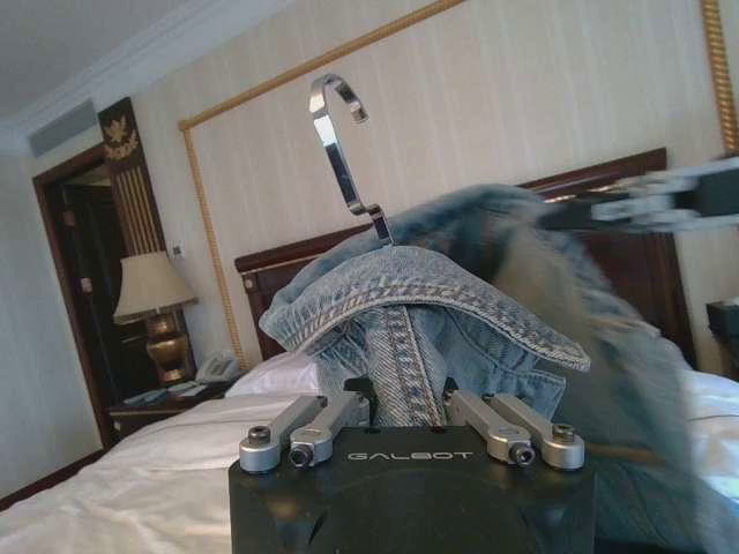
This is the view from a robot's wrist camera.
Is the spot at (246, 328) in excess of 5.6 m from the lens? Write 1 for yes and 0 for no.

0

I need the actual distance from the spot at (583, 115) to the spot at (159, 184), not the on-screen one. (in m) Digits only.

2.25

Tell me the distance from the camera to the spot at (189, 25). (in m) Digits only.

2.36

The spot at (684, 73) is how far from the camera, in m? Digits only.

1.51

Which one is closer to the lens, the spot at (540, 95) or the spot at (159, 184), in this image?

spot at (540, 95)

